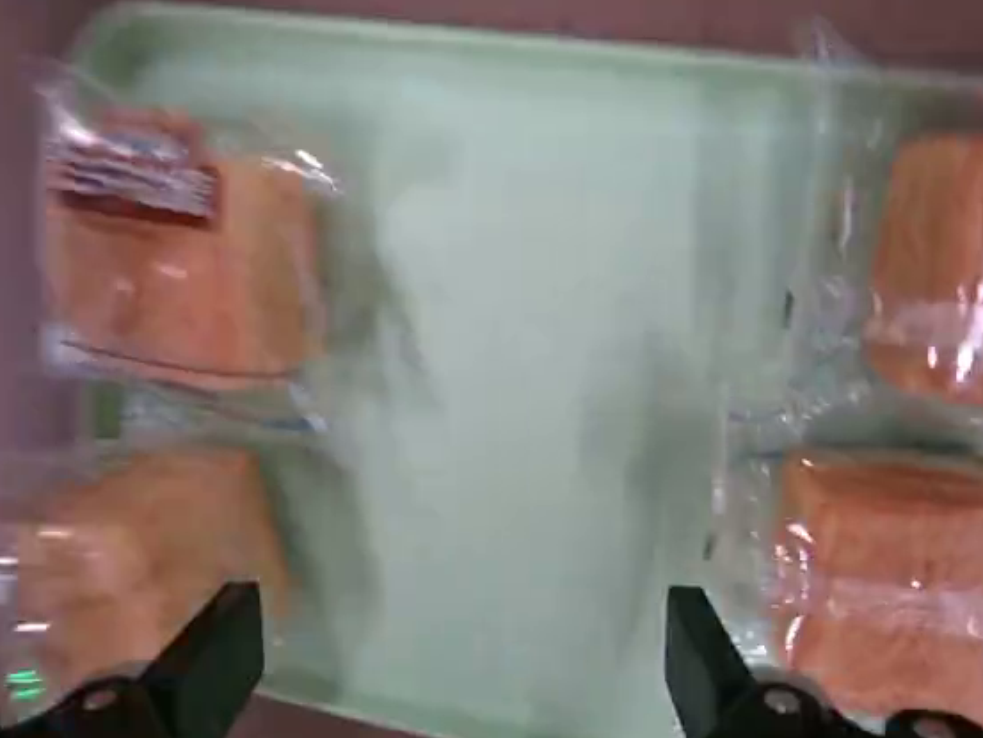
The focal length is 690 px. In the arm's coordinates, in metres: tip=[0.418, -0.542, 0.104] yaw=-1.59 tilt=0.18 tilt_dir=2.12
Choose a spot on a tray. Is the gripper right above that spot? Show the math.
Tray: pixel (519, 381)
Where the gripper would land: (529, 446)
Offset right in the image ~ -0.003 m
Offset up in the image ~ 0.025 m
Image right, in the arm's axes = (cos(yaw), sin(yaw)) = (cos(-1.59), sin(-1.59)) = (-0.019, -1.000)
Image up, in the arm's axes = (-sin(yaw), cos(yaw)) = (1.000, -0.019)
Move = offset right * image right + offset up * image up = -0.003 * (-0.019, -1.000) + 0.025 * (1.000, -0.019) = (0.025, 0.003) m
Goal = tip + move = (0.418, -0.542) + (0.025, 0.003) = (0.443, -0.539) m
Distance to move = sqrt(0.025**2 + 0.003**2) = 0.025 m
Lined up (within 0.02 m)? 0.025 >= 0.02, so no
